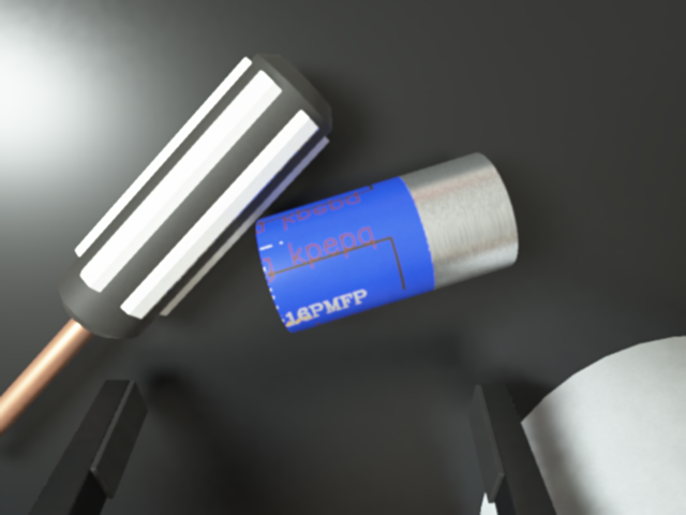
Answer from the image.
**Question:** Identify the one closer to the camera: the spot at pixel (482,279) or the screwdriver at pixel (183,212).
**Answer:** screwdriver at pixel (183,212)

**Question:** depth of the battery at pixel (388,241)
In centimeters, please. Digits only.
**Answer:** 9.2

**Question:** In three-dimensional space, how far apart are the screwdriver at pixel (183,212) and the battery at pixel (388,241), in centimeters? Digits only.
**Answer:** 4.0

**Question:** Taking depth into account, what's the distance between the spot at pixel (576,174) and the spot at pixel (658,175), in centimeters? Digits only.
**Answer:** 2.1

